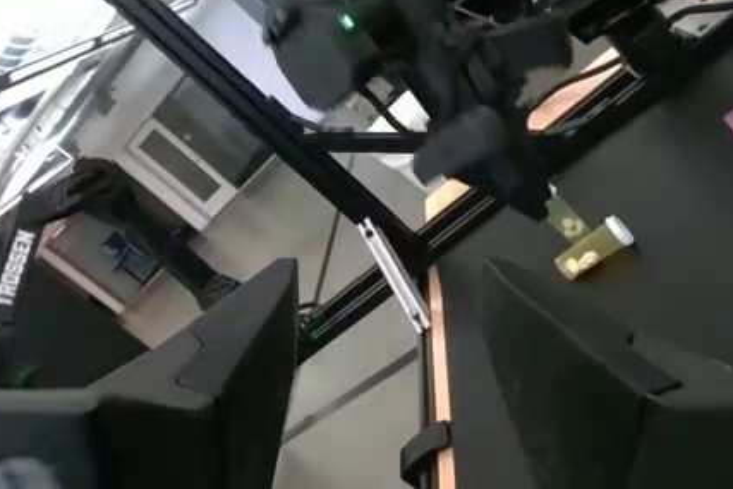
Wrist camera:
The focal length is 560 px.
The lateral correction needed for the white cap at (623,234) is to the right.
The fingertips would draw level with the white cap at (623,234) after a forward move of 12.5in.
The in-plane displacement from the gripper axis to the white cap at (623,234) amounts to 9.0in right and 5.7in down.
